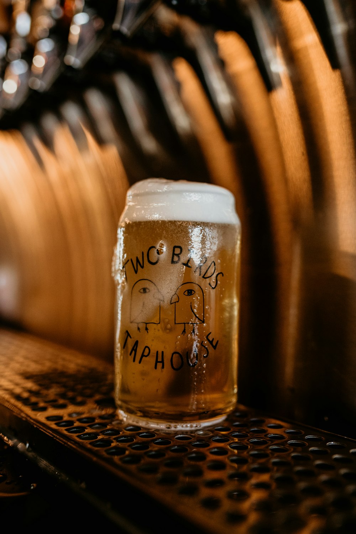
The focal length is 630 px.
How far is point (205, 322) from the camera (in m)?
0.34
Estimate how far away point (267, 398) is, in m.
0.39
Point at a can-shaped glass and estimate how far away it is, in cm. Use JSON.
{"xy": [177, 304], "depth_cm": 33.6}
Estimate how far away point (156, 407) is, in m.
0.33
